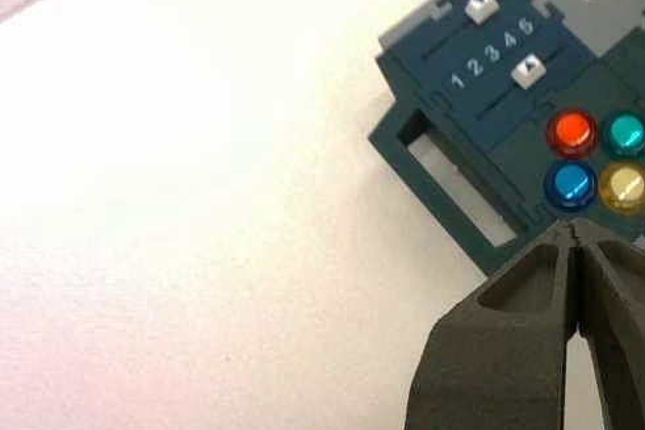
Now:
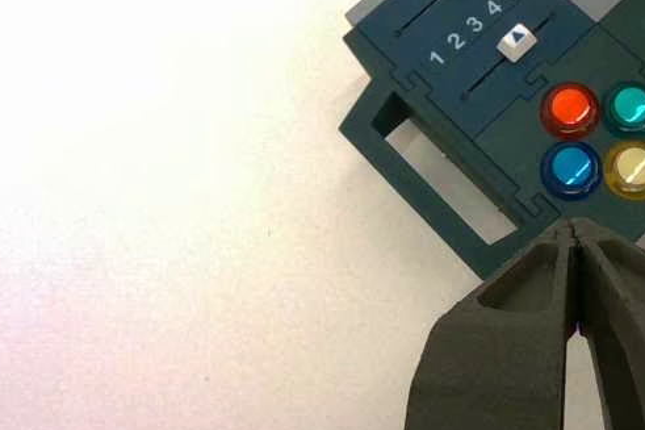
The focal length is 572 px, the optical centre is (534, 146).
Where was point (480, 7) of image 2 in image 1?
[497, 38]
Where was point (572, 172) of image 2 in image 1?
[571, 187]
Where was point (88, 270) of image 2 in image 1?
[124, 255]
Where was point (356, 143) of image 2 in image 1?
[382, 153]
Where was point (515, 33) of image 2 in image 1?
[527, 63]
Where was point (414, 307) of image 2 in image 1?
[420, 303]
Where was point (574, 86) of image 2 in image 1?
[577, 111]
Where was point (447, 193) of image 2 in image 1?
[456, 203]
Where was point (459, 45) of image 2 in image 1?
[477, 71]
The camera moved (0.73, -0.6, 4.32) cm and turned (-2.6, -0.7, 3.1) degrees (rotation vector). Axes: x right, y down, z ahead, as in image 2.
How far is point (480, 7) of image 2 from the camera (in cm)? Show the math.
Same point in image 1: (497, 38)
Lens distortion: small
Without the rotation = (497, 38) rotated by (2.6, 0.7, -3.1) degrees = (497, 13)
Parallax in x = 497 - 480 = 17 px
Pixels from centre = 497 - 534 = -37 px
Depth = (focal length * move right - pixels from centre * move ahead) / parallax = (572 * 0.73 - (-37) * 4.32) / 17 = (417.56 - (-159.84)) / 17 = 577.4 / 17 = 34.0 cm
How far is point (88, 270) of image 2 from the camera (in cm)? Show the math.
Same point in image 1: (124, 255)
Lens distortion: too large to triangulate
Depth ≈ 37.7 cm
